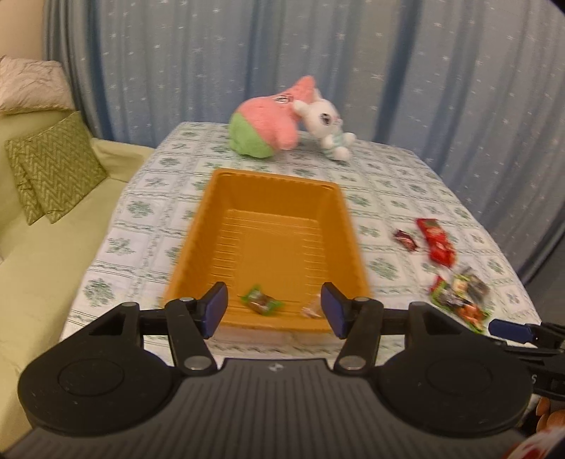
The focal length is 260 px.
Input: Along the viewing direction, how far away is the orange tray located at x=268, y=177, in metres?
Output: Measured from the camera, the orange tray located at x=268, y=177 is 0.417 m away.
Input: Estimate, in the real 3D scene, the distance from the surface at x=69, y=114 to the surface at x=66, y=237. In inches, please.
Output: Between the surface at x=69, y=114 and the surface at x=66, y=237, the distance is 22.6 in.
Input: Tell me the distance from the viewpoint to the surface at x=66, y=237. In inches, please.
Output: Relative to the camera, the surface at x=66, y=237 sits at a depth of 29.1 in.
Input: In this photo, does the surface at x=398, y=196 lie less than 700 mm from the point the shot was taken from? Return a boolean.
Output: True
